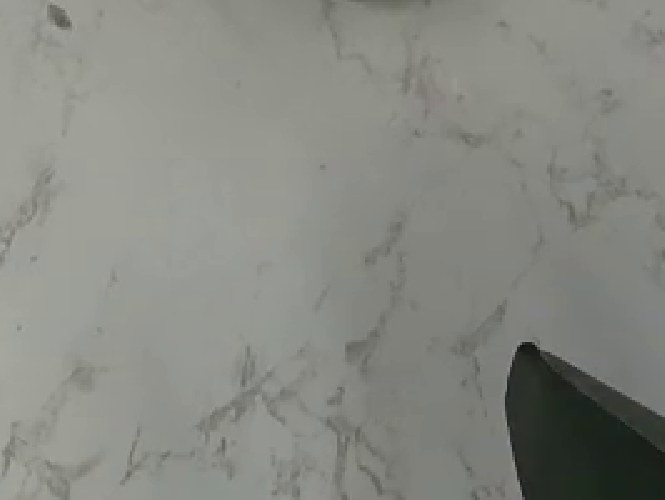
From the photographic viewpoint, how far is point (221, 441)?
24.7 cm

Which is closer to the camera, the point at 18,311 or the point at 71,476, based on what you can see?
the point at 71,476

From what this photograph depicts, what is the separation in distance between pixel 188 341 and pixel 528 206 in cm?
9.4

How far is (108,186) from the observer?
0.282 meters

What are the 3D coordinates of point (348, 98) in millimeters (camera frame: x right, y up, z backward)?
(4, 41, -268)

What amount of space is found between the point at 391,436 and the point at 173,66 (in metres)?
0.128

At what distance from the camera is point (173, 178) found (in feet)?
0.906

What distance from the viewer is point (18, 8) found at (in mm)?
315

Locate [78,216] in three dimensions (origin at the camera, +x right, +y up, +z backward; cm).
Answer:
(-7.5, 1.0, -28.2)

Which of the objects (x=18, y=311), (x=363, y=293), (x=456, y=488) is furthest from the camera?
(x=18, y=311)

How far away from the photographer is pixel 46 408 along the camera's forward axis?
0.265 m

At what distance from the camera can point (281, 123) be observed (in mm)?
271

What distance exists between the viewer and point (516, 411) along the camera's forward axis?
0.153 metres

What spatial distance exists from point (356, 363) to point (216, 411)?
0.127 feet

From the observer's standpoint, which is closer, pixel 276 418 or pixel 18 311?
pixel 276 418

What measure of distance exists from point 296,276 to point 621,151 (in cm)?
8.6

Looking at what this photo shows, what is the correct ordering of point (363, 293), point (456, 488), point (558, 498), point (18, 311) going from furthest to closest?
point (18, 311)
point (363, 293)
point (456, 488)
point (558, 498)

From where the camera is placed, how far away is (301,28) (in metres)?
0.279

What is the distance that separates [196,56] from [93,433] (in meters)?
0.113

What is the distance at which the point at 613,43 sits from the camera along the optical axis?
251mm

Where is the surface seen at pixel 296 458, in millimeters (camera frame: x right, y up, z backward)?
(-9, -51, -240)

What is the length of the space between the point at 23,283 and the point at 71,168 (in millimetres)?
37

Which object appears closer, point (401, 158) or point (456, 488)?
point (456, 488)
